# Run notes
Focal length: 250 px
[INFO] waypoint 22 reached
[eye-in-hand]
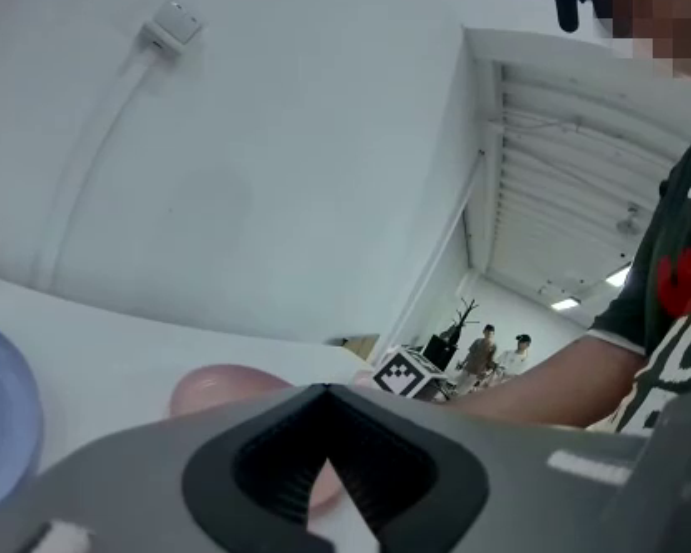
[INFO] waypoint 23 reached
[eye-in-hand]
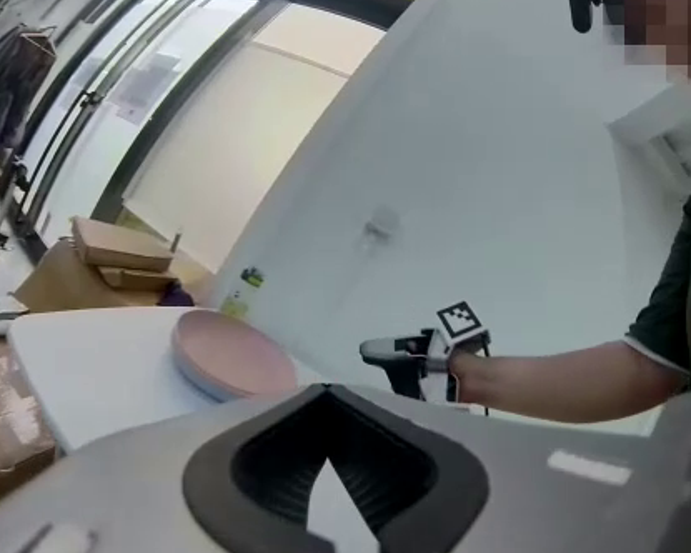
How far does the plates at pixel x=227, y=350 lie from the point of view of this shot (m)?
0.480
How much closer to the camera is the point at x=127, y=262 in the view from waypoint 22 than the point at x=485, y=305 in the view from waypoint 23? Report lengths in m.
0.410
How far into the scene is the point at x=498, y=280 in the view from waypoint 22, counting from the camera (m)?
4.428
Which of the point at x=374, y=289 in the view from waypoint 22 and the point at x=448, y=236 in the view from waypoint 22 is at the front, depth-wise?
point at x=374, y=289 in the view from waypoint 22
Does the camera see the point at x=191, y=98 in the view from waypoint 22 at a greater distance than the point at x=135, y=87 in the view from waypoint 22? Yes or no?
yes
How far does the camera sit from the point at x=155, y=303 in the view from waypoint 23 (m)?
0.585
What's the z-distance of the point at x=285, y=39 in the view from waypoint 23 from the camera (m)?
1.138
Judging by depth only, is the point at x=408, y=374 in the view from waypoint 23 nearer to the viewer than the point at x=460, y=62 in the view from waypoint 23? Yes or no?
yes
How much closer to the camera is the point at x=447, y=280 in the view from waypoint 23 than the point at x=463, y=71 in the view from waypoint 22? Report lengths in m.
0.276
